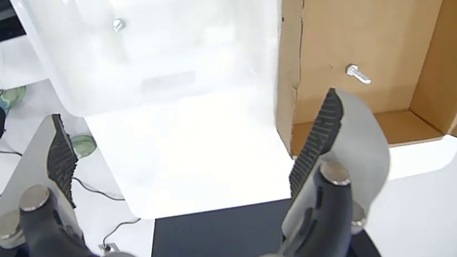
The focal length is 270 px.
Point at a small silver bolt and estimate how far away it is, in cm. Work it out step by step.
Position in the image: (352, 68)
Endpoints: (348, 65), (366, 84)
Size in the image = √((366 - 348)² + (84 - 65)²) = 26 px
True size ≈ 3.4 cm
Depth = focal length · true size / size in the image = 270 · 3.4 / 26 = 35.3 cm
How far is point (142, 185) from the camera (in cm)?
44.5
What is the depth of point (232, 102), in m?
0.37
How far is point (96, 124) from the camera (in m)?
0.38
